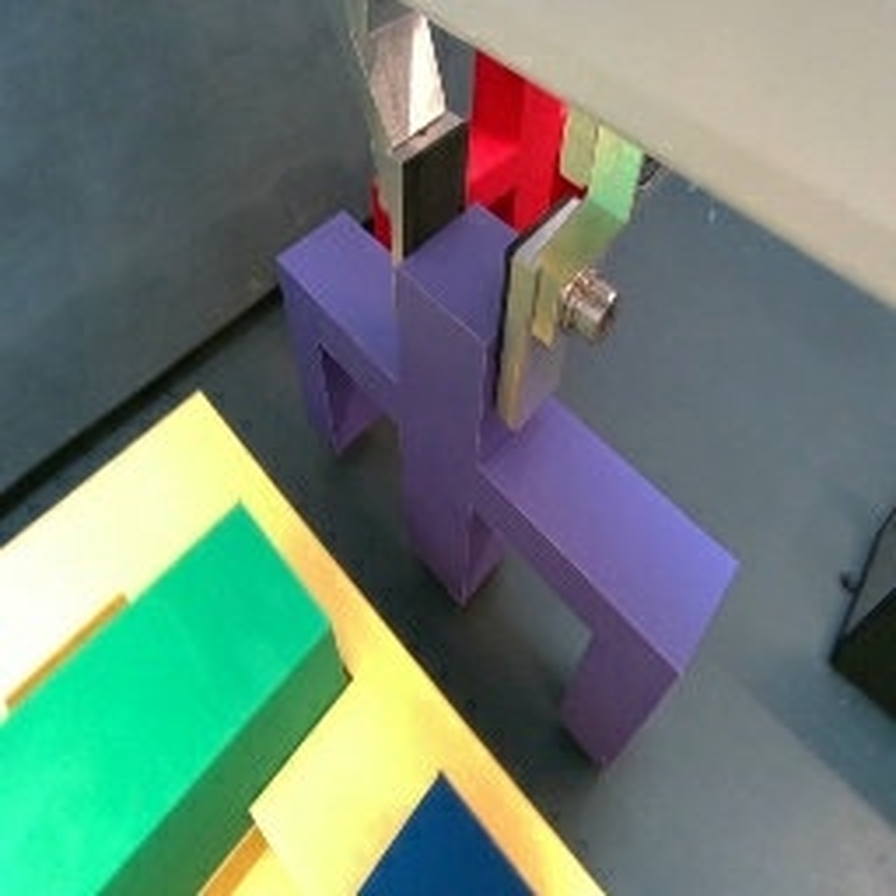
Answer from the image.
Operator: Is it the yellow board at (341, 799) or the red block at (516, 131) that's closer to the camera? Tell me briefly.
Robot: The yellow board is the nearer one.
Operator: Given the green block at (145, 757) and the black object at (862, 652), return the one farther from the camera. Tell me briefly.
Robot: The farther one is the black object.
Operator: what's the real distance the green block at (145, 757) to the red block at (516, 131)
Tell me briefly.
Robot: ~22.6 cm
